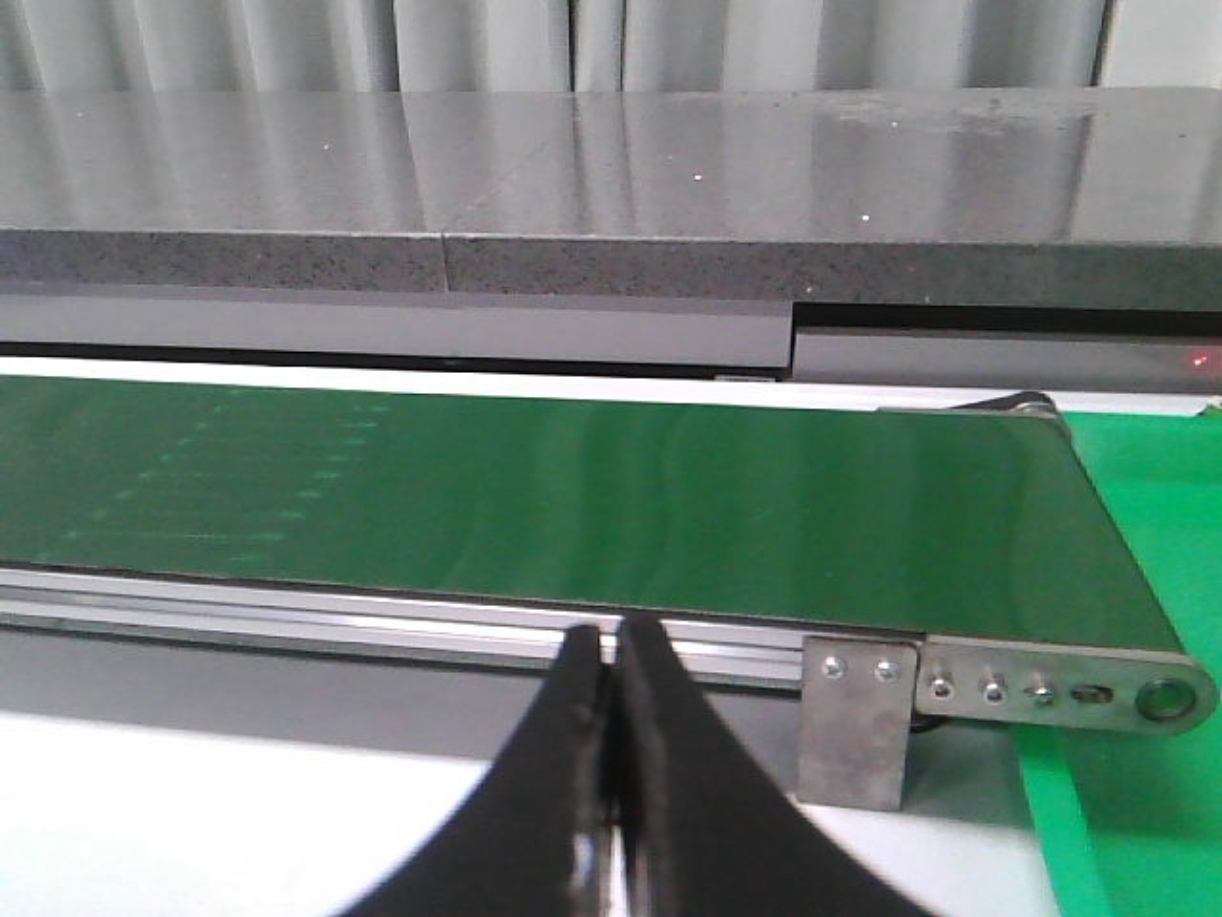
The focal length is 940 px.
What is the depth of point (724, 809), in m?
0.074
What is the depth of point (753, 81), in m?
1.147
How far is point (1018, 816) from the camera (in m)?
0.315
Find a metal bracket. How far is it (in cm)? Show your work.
Pixel: (860, 682)
Endpoints: (803, 720), (908, 726)
Span in the image = sqrt((908 - 803)^2 + (726 - 720)^2) = 105 px
Actual span ≈ 3.2 cm
Distance = focal length * actual span / span in the image = 940 * 3.2 / 105 = 28.6 cm
